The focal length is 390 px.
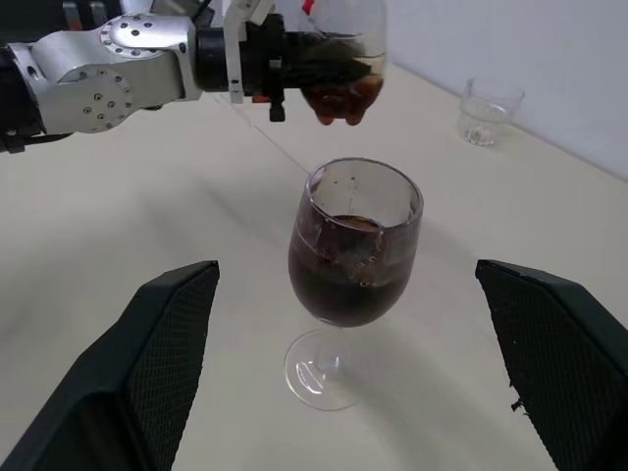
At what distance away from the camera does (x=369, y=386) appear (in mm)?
307

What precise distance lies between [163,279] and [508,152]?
2.028 feet

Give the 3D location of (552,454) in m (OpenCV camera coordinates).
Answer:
(0.047, 0.042, 0.072)

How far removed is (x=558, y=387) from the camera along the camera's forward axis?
0.07 metres

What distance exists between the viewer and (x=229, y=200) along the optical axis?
0.46 metres

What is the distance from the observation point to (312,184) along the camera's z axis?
19.8 cm

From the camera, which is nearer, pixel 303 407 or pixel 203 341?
pixel 203 341

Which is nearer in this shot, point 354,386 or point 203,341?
point 203,341

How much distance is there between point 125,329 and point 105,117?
0.27 meters

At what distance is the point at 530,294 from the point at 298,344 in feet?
0.87

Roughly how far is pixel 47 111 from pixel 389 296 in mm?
256

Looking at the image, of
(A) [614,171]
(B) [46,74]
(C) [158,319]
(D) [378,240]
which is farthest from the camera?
(A) [614,171]

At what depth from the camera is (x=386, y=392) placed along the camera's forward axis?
0.996 feet

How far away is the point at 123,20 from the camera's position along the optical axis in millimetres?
282

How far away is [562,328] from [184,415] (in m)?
0.07

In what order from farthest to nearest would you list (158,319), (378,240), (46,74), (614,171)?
(614,171), (46,74), (378,240), (158,319)

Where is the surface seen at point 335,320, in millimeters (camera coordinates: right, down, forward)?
(16, 47, 208)

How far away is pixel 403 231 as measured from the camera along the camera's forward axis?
18.3 cm

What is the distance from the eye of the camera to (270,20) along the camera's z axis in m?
0.28

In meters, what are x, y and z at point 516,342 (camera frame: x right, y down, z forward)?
(0.046, 0.024, 0.084)

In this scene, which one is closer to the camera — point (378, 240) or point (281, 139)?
point (378, 240)

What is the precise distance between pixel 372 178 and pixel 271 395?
7.38 inches

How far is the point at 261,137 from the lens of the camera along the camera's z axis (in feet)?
1.86
